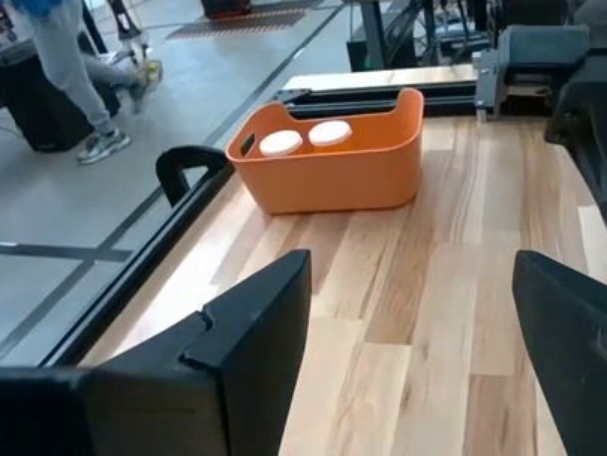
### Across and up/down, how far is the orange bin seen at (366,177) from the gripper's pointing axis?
23 mm to the left, 94 mm down

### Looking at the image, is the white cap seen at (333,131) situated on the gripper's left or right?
Left

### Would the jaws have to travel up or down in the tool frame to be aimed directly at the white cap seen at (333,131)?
Down

